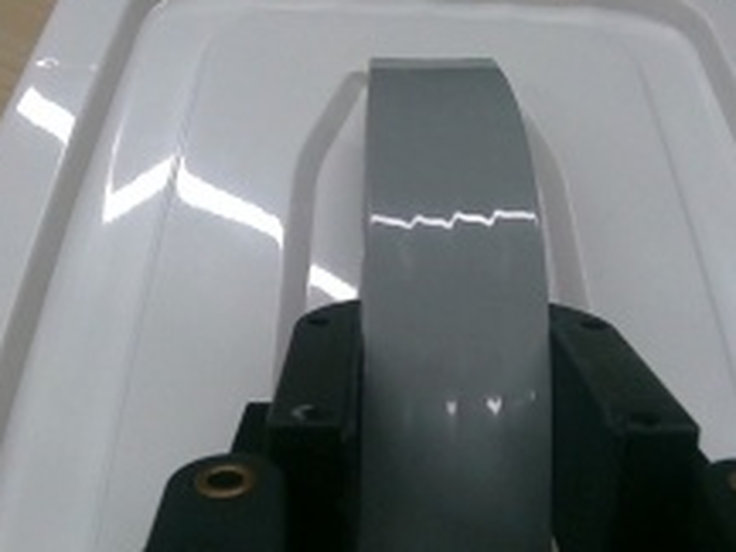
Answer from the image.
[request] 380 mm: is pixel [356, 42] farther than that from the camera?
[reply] No
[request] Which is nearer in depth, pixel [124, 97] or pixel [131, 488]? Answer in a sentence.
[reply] Of pixel [124, 97] and pixel [131, 488], the camera is closer to pixel [131, 488].
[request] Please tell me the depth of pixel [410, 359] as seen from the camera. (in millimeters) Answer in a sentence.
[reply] Looking through the camera, pixel [410, 359] is about 83 mm away.
